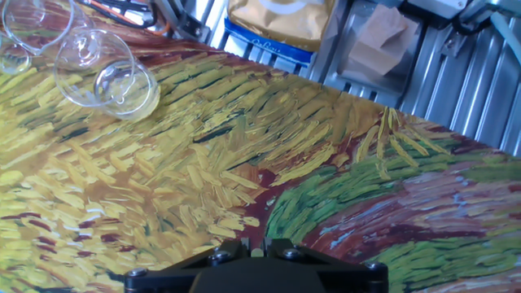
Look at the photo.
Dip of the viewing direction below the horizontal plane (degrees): 84
